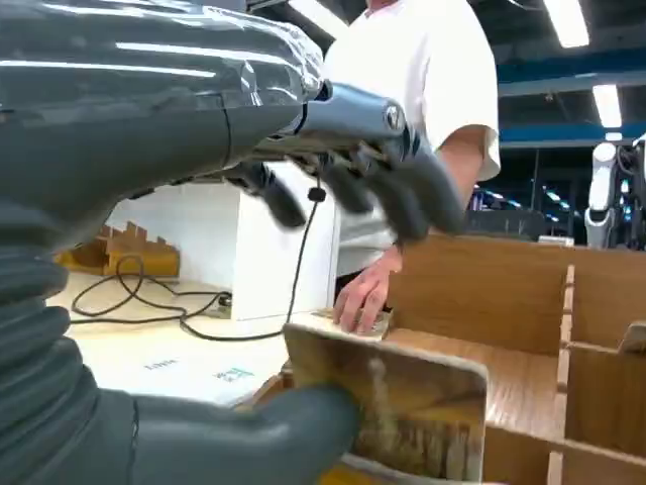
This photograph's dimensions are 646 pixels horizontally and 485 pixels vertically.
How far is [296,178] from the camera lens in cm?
65.1

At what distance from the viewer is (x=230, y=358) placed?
1.427 feet

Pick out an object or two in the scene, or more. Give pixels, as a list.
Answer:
- box (635,303)
- card (404,404)

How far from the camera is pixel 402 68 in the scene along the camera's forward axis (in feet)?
2.642

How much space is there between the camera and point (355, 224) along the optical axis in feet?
2.587
